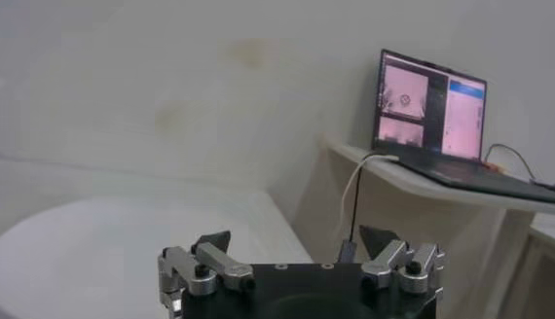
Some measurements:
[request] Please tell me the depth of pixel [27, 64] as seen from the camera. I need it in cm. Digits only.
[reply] 63.7
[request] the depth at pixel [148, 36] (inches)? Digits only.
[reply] 26.9
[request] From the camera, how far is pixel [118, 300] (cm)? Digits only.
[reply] 34.0
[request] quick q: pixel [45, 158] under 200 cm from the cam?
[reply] yes
